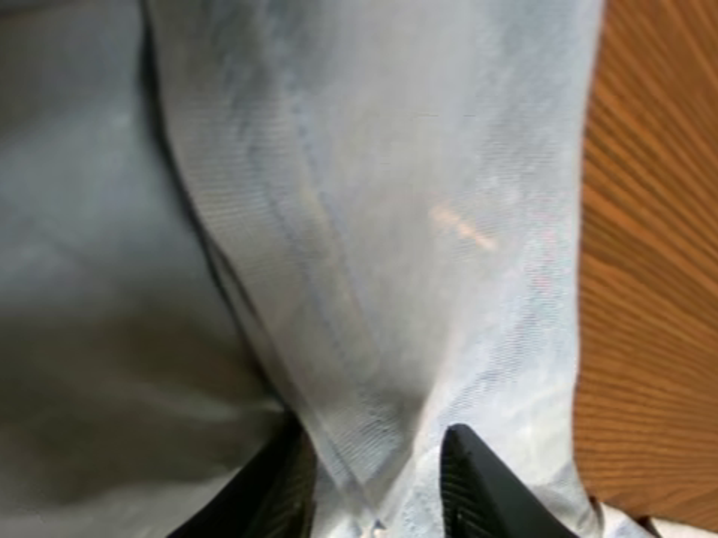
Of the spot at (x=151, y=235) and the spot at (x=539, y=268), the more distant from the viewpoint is the spot at (x=539, y=268).
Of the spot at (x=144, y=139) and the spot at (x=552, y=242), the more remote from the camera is the spot at (x=552, y=242).
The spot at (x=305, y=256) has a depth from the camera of 3 in.
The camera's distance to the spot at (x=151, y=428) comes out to 3 in.
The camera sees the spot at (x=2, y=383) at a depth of 3 in.
